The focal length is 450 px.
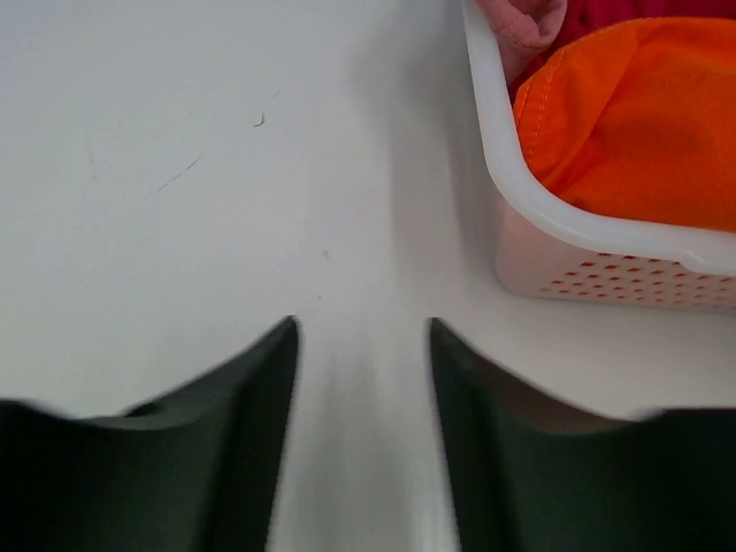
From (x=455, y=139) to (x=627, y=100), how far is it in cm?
15.9

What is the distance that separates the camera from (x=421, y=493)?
19.4 centimetres

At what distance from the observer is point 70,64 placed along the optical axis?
0.331 m

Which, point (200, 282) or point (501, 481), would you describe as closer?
point (501, 481)

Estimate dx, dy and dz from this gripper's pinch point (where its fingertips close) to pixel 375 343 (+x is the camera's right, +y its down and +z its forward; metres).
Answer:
(0.006, 0.016, 0.079)

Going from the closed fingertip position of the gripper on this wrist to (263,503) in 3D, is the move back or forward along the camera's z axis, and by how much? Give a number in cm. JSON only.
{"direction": "back", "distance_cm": 2.9}

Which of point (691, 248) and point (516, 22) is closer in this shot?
point (691, 248)

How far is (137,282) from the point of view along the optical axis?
239mm

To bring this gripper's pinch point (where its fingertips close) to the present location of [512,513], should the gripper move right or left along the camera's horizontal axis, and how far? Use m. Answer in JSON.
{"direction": "right", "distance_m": 0.027}

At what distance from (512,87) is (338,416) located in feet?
0.543

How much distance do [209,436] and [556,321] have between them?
8.12 inches

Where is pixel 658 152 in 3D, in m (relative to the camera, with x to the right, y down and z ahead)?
(0.096, -0.041, 0.148)

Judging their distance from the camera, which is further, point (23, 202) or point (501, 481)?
point (23, 202)

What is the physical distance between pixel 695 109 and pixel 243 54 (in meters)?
0.313

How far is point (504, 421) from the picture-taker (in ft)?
0.263

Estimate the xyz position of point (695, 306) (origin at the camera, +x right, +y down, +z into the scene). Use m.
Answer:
(0.172, 0.016, 0.235)

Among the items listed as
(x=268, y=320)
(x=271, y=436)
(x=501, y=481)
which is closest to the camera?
(x=501, y=481)

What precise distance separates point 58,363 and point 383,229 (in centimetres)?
18.0

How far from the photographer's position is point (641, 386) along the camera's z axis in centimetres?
22.4

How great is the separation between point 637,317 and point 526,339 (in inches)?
2.63

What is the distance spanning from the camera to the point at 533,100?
0.560 feet

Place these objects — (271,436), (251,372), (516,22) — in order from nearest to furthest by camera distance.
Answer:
(251,372), (271,436), (516,22)

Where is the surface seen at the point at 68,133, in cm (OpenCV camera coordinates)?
(-19.9, -9.3, 29.4)

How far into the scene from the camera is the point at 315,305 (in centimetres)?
23.8

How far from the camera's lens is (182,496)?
0.069 meters

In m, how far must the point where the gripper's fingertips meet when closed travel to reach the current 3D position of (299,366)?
0.082

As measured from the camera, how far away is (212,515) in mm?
81
